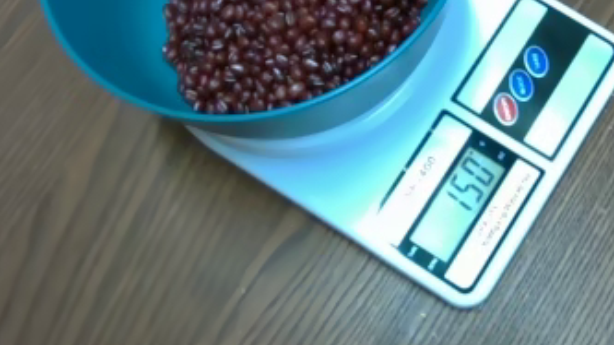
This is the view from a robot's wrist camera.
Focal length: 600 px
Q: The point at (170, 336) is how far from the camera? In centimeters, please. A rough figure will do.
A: 30 centimeters
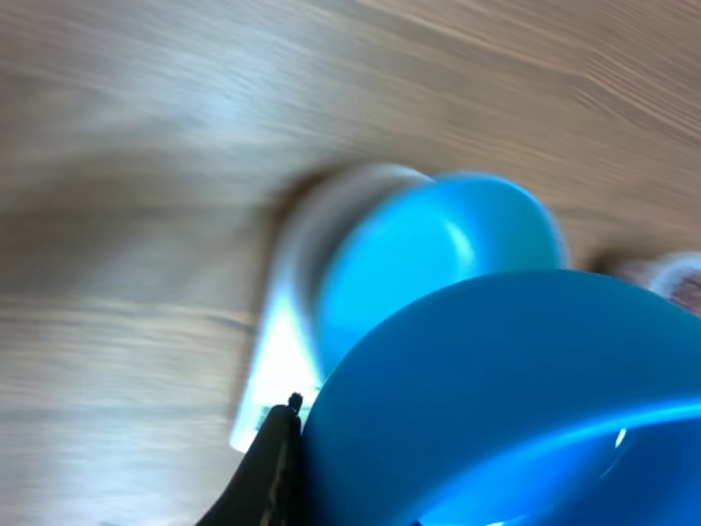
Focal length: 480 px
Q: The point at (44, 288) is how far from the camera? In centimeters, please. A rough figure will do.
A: 26 centimeters
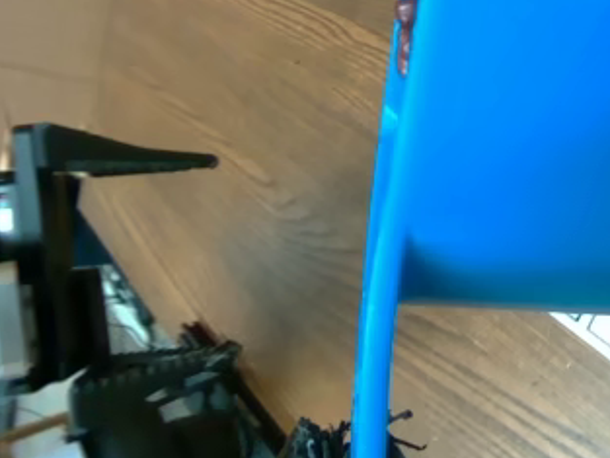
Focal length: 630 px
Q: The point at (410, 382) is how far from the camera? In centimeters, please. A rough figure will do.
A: 47 centimeters
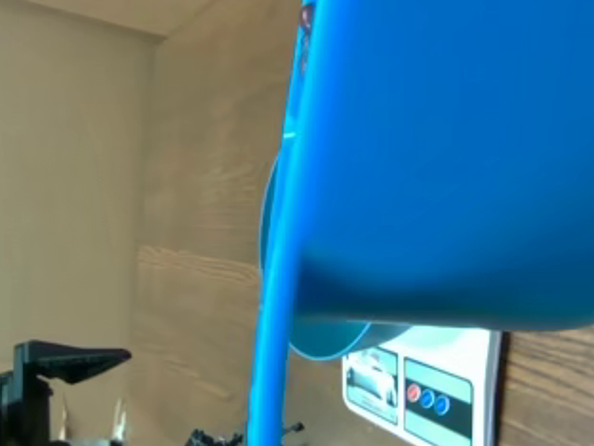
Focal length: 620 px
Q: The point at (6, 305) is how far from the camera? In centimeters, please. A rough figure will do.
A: 105 centimeters
